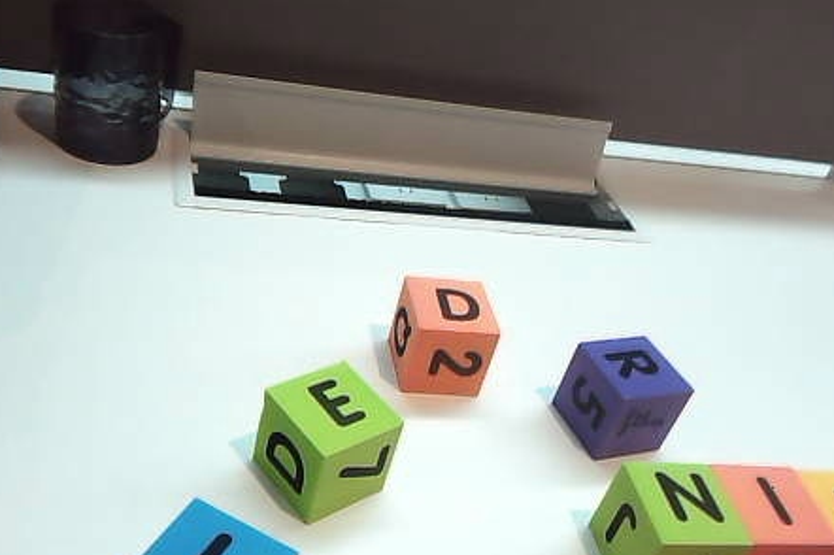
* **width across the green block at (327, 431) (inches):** 2.8
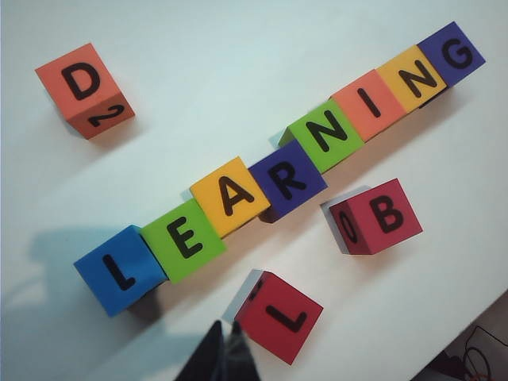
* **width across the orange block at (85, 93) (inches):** 1.9
